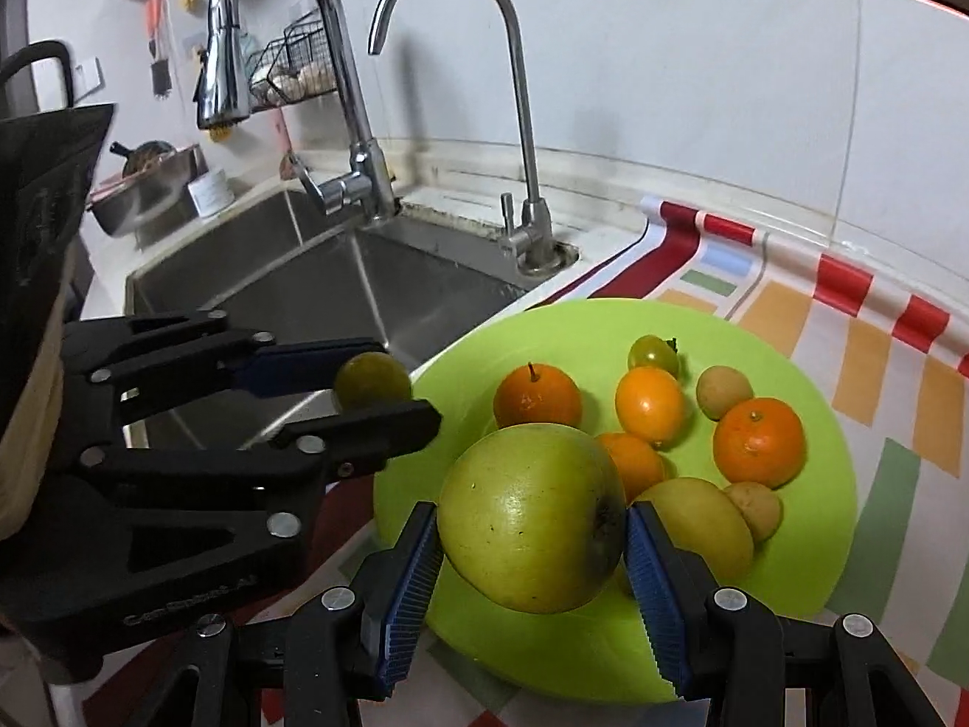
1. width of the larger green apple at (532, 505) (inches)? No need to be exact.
My estimate is 2 inches.
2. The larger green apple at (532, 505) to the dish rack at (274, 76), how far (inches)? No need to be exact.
It comes to 30 inches.
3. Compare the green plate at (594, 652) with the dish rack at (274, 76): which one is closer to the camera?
The green plate is the nearer one.
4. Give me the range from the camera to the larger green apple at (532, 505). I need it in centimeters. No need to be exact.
Maybe 9 centimeters.
